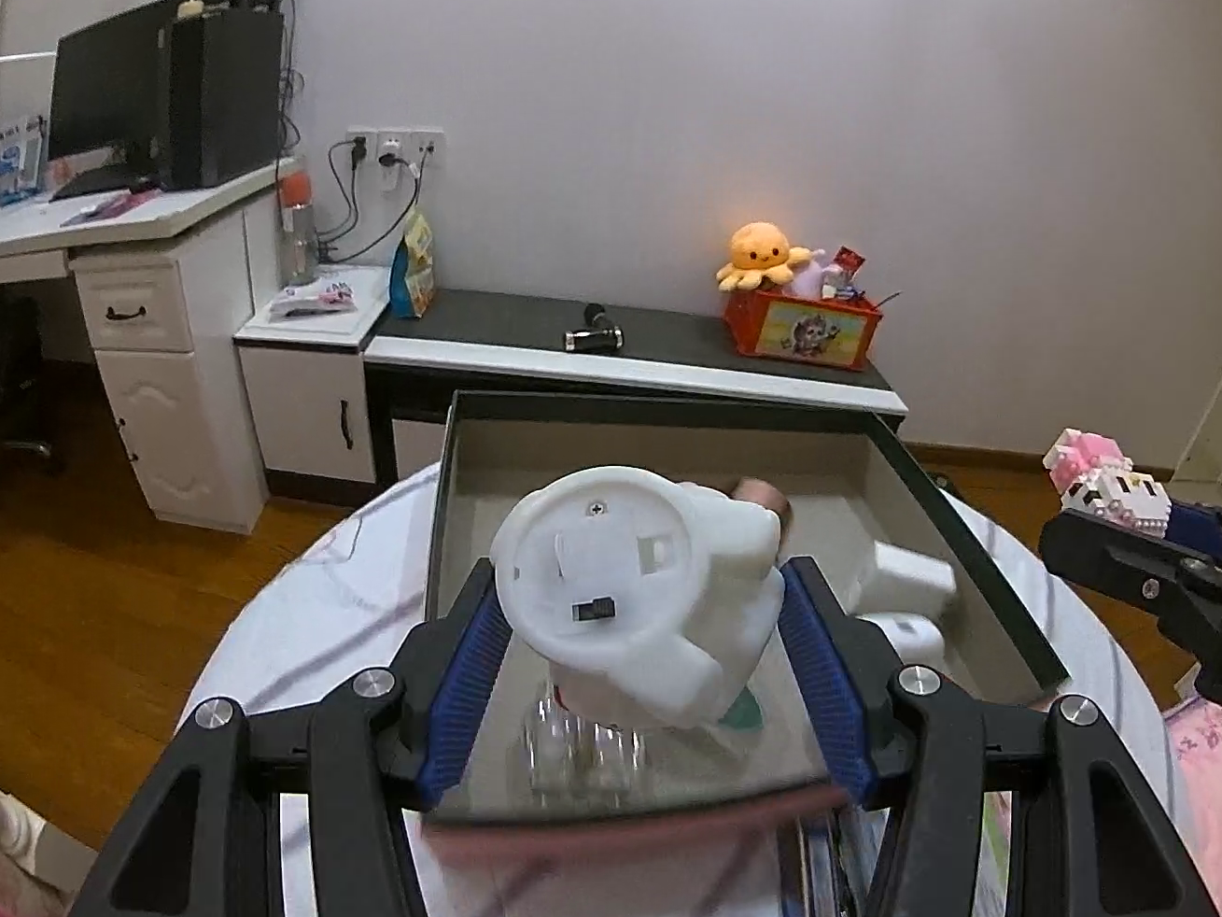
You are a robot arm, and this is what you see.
Question: Relative to the dark-rimmed pink box at (962, 545), which way is the low cabinet at (636, 359) in the photo: right or left?
[A] right
[B] left
Answer: [B]

Question: To place the dark-rimmed pink box at (962, 545) at the white plastic toy, which direction across the image would it travel, left or right?
[A] left
[B] right
Answer: [A]

Question: Depth relative to the camera, the dark-rimmed pink box at (962, 545) vs the white plastic toy: closer or farther?
[A] closer
[B] farther
Answer: [B]

Question: Can you confirm whether the white plastic toy is narrower than 4 cm?
[A] No
[B] Yes
Answer: [A]

